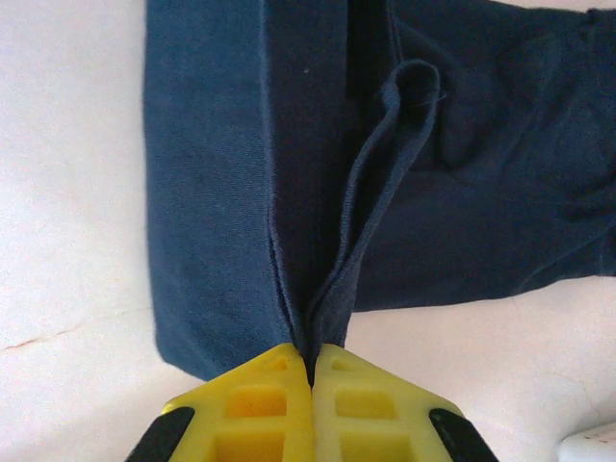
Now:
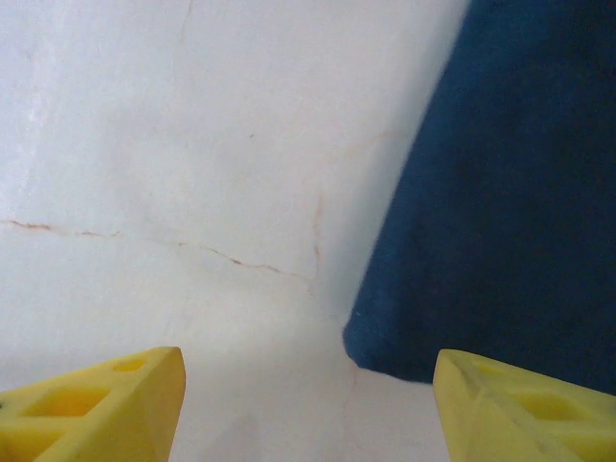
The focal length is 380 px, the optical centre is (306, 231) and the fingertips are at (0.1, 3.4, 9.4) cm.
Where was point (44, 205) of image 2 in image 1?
[25, 328]
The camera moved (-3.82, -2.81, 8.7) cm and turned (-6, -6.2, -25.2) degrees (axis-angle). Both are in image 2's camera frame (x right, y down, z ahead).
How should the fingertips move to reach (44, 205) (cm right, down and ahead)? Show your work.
Same point in image 1: (25, 328)
Lens distortion: small
Corrected for the turn = (25, 328) rotated by (6, 6.2, 25.2) degrees = (79, 173)
Shift in x = 79 - 44 = 35 px
Pixels from centre = 79 - 306 = -227 px
Depth = (focal length × move right - pixels from centre × move ahead) / shift = (380 × (-3.82) - (-227) × 8.7) / 35 = (-1451.6 - (-1974.9)) / 35 = 523.3 / 35 = 15.0 cm
Right of the camera = (x - centre x) × depth / focal length = (44 - 306) × 15.0 / 380 = -10.3 cm
Down from the camera = (y - centre y) × depth / focal length = (205 - 231) × 15.0 / 380 = -1.0 cm
Offset = (right, down, depth) - fingertips = (-10.3, -1.0, 15.0) - (0.1, 3.4, 9.4) = (-10.4, -4.4, 5.6) cm
Would closing now pinch that exact spot? no
